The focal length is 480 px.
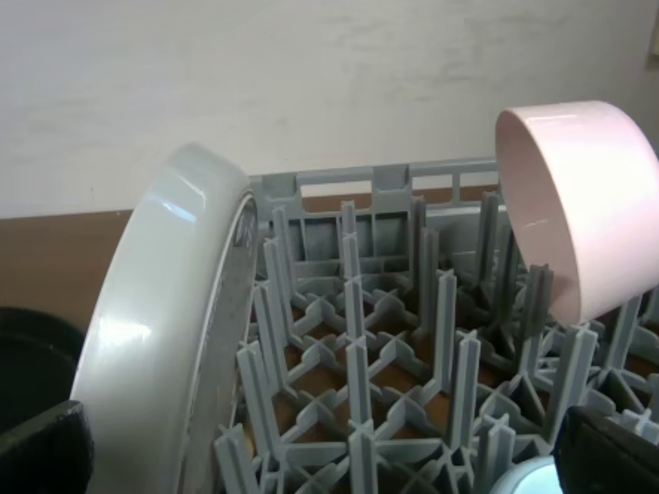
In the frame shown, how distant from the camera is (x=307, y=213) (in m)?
0.43

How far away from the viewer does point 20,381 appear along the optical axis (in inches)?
14.23

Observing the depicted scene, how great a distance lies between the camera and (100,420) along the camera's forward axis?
0.339ft

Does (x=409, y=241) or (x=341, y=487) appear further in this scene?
(x=409, y=241)

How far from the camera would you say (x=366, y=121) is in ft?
1.95

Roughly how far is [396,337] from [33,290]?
15.01 inches

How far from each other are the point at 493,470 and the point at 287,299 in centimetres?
22.5

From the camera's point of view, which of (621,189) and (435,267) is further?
(435,267)

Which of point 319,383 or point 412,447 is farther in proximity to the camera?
point 319,383

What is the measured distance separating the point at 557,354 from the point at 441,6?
1.297ft

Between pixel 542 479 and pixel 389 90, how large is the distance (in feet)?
1.63

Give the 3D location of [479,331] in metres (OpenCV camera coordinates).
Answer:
(0.111, 0.062, 0.361)

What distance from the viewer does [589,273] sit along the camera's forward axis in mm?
215

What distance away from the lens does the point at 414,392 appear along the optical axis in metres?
0.31

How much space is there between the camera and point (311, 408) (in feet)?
0.96

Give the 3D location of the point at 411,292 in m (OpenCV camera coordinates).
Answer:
(0.068, 0.038, 0.404)

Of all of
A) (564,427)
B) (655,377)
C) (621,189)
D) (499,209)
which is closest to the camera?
(564,427)

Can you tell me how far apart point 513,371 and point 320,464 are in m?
0.14

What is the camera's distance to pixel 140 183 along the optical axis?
0.64 m

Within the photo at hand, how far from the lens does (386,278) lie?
0.42 metres

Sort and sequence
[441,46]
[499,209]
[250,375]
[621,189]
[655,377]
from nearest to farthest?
[621,189] → [250,375] → [655,377] → [499,209] → [441,46]

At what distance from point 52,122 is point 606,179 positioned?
2.050 feet

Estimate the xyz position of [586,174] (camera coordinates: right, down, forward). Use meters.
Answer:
(0.112, -0.031, 0.212)
